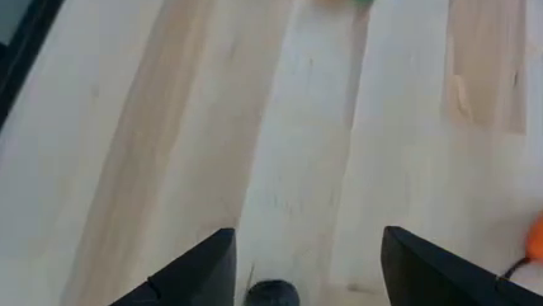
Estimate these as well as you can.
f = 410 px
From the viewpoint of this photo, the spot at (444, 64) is 22.2 centimeters away.
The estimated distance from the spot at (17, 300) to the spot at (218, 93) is 13.8 centimeters.
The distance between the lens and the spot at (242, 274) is 18.5 centimeters.
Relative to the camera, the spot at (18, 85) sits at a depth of 23.5 centimeters.
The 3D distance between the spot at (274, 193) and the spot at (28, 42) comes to 17.2 centimeters.
